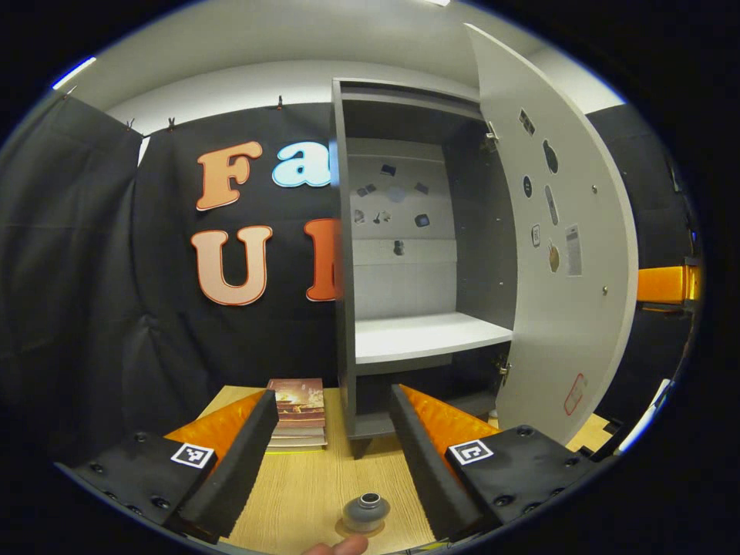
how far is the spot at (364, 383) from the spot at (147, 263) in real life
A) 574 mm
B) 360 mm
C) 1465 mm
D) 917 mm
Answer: D
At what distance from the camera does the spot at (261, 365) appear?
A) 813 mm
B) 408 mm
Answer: A
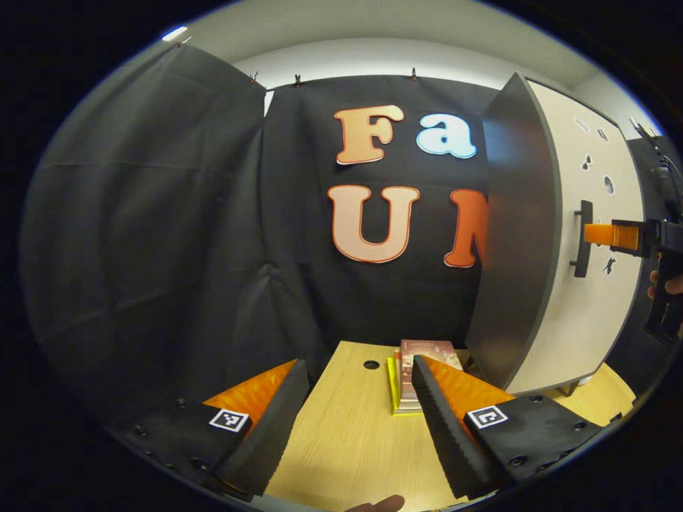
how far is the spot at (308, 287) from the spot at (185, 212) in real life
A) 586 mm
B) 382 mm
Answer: A
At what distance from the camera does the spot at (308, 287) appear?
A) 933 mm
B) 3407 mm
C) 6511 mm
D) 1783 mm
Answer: A
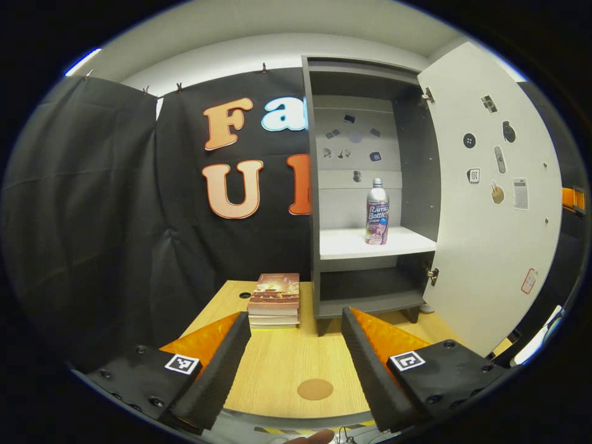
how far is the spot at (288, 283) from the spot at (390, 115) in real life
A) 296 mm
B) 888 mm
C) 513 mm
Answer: B
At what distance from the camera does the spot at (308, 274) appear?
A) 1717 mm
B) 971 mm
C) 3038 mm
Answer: B
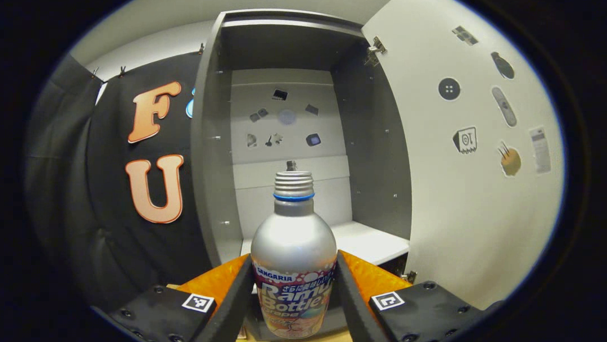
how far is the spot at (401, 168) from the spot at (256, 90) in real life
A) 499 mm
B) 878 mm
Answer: A
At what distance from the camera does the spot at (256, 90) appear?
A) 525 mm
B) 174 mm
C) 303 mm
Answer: A
